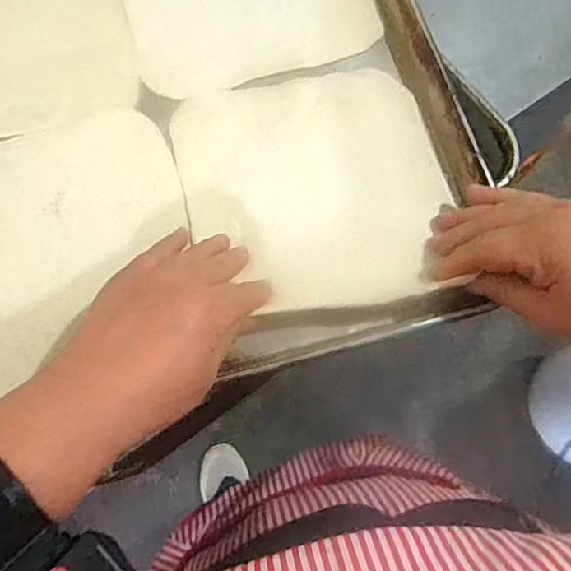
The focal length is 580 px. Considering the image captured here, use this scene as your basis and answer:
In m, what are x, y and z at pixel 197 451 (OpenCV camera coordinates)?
(-0.194, 0.357, 1.271)

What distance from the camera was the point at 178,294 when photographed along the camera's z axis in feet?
0.974

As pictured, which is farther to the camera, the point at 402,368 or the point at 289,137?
the point at 402,368

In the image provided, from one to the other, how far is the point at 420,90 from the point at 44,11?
0.969 feet

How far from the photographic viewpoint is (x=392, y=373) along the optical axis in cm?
134.9

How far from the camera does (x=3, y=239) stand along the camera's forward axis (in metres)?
0.372

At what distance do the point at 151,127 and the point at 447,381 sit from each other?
3.658ft

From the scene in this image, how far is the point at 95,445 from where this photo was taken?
0.863 ft

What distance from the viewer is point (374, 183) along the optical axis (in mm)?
409

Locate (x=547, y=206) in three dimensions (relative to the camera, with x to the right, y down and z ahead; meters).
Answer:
(0.144, -0.044, 0.325)

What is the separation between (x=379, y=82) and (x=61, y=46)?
0.242 meters

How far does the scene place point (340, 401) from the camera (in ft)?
4.443

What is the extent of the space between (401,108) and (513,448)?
1.123 meters

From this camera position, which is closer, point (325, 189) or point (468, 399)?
point (325, 189)

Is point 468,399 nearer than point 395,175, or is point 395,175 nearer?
point 395,175

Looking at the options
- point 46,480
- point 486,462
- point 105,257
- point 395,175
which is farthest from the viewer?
point 486,462

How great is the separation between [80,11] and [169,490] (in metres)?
1.033

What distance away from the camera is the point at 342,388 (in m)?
1.357

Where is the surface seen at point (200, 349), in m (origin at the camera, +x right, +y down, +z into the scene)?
(-0.043, 0.032, 0.291)

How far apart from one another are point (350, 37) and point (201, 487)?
40.89 inches

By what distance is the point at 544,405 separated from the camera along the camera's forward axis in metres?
1.332

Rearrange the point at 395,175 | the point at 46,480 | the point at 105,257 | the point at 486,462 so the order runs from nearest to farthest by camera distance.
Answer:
1. the point at 46,480
2. the point at 105,257
3. the point at 395,175
4. the point at 486,462

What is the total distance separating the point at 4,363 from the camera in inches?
13.86
